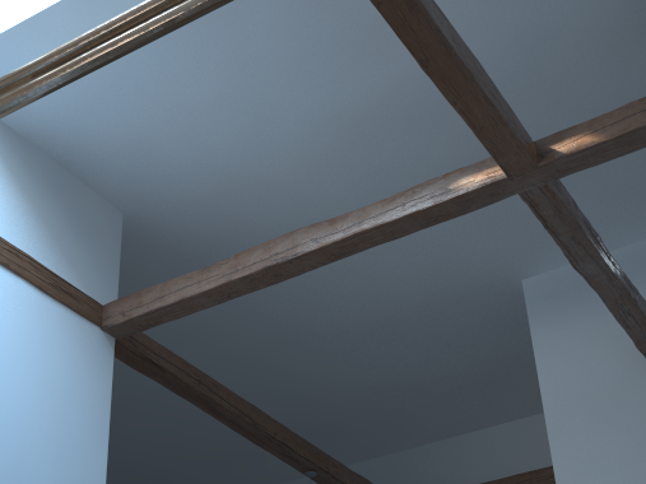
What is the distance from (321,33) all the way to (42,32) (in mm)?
1190

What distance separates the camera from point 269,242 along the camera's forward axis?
5014 millimetres

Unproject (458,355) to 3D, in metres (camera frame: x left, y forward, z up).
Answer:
(-0.86, 7.25, -0.73)

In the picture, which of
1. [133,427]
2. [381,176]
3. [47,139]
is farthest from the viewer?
[133,427]

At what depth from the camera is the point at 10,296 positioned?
4.84 m

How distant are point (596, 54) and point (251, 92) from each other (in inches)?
60.3

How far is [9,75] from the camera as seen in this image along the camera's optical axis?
3570 millimetres

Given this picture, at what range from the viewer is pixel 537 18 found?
15.9 ft

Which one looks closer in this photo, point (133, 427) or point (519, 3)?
point (519, 3)

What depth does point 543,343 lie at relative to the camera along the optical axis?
6.27 meters

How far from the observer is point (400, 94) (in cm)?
519

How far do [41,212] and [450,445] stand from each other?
161 inches

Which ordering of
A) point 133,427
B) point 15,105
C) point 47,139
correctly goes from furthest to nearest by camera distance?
point 133,427, point 47,139, point 15,105

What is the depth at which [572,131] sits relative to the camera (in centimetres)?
445

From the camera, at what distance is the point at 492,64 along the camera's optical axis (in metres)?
5.06

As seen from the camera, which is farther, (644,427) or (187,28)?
(644,427)

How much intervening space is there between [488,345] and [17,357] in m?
3.37

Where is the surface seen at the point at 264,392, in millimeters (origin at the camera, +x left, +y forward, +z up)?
(395, 7563, -1016)

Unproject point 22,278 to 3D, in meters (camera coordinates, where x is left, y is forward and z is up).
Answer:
(1.33, 4.94, -0.16)

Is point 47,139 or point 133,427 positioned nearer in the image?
point 47,139

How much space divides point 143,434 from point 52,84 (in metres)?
4.96

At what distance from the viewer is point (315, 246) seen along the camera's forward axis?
4863 mm

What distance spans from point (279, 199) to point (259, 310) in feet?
3.59
